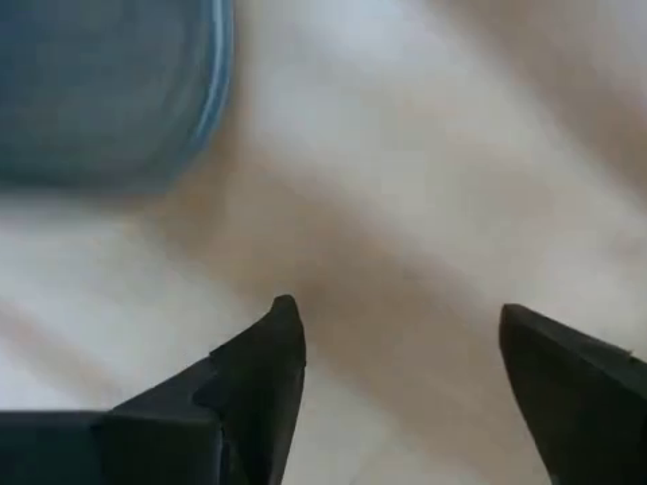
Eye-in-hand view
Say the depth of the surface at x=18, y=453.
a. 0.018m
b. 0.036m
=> b
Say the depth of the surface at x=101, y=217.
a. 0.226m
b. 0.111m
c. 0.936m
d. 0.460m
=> b
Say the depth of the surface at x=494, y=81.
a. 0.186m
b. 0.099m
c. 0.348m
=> b
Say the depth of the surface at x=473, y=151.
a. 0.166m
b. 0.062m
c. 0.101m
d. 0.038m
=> c
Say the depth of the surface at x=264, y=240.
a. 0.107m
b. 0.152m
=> a
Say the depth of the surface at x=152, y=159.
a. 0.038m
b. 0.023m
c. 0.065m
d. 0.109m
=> d
